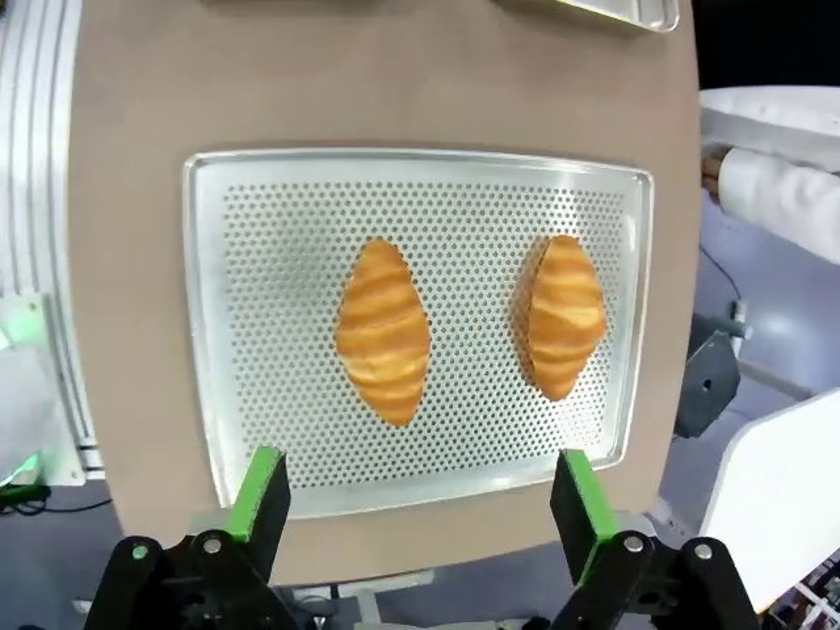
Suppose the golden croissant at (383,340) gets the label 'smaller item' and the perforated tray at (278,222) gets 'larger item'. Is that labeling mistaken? No.
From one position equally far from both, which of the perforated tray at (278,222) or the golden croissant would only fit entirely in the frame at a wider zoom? The perforated tray.
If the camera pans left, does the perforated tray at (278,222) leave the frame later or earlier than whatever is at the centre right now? Later.
